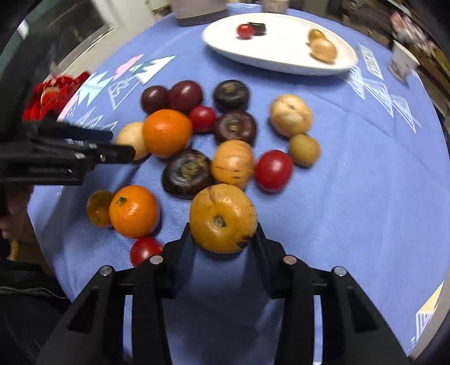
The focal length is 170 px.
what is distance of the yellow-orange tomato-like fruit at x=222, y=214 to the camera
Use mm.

roughly 96 mm

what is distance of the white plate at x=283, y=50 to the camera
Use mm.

roughly 201 mm

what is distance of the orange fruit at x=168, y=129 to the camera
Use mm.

roughly 134 mm

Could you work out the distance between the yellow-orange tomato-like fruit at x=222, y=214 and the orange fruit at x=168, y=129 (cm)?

roughly 8.6 cm

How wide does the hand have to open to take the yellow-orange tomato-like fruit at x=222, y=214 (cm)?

roughly 4.1 cm

